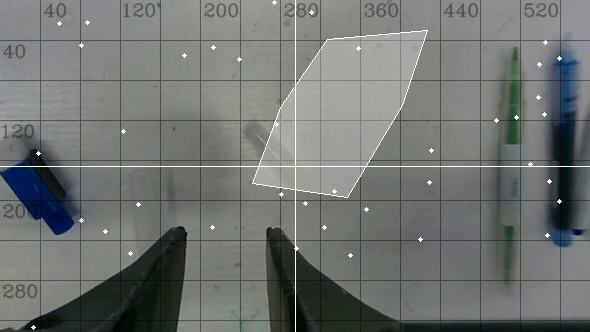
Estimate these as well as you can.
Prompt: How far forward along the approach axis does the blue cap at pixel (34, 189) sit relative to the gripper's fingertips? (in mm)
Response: 15 mm forward.

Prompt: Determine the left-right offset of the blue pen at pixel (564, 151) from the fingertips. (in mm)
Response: For the blue pen at pixel (564, 151): 171 mm right.

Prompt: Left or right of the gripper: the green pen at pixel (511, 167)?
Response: right

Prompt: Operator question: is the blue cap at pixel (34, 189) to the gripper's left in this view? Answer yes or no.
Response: Yes

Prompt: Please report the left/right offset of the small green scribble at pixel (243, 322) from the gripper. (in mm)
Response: Maybe 3 mm right.

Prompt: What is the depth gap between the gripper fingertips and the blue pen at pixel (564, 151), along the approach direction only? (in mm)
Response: 67 mm more.

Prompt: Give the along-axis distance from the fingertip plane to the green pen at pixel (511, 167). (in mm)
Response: 62 mm.

